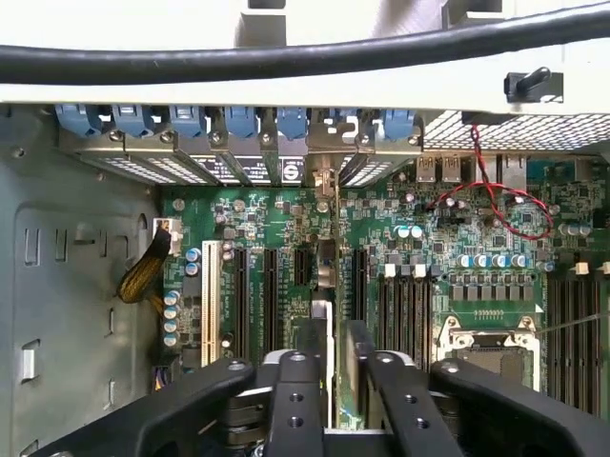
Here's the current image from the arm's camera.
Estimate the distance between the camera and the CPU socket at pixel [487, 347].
approx. 266mm
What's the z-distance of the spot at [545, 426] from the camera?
approx. 78mm
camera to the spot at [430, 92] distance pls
approx. 113mm
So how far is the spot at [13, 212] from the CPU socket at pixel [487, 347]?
approx. 283mm
